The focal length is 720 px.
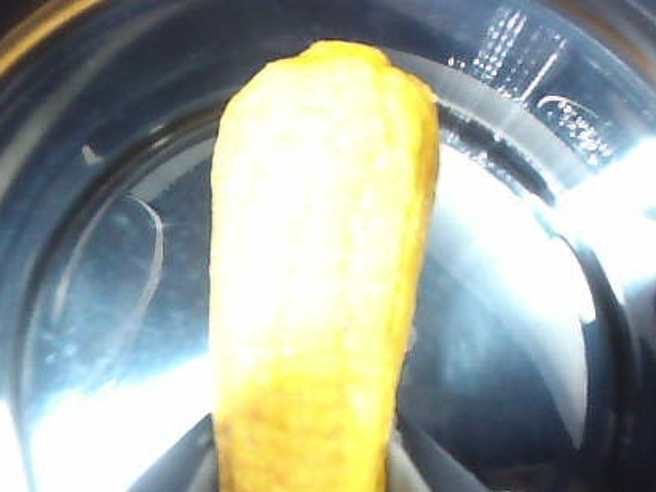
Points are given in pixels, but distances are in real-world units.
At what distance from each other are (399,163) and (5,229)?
0.094 metres

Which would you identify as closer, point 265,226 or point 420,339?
point 265,226

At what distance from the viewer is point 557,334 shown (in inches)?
6.87

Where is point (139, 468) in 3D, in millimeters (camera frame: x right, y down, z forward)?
(-27, 32, 102)

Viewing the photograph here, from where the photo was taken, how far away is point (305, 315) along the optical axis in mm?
110

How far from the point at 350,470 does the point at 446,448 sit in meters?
0.016

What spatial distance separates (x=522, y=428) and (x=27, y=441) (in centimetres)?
11.8

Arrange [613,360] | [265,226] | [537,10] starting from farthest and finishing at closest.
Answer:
[613,360]
[537,10]
[265,226]

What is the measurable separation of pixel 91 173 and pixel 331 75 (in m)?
0.074

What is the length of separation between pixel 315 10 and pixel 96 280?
3.13 inches

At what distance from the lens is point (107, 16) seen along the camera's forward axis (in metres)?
0.145

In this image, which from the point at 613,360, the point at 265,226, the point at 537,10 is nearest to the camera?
the point at 265,226

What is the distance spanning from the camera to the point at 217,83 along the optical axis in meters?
0.164

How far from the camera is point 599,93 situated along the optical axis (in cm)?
15.3

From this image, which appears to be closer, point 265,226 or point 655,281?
point 265,226

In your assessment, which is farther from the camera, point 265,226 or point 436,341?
point 436,341

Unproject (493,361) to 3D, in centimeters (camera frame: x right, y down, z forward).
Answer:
(4.0, 2.8, 17.4)

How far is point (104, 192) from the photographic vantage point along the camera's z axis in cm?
16.9

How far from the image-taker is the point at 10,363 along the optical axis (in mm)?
165

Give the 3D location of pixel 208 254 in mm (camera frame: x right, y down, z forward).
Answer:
(-29, 2, 170)

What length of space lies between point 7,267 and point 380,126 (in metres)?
0.096

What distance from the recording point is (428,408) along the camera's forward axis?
172mm

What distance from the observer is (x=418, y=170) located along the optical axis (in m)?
0.116
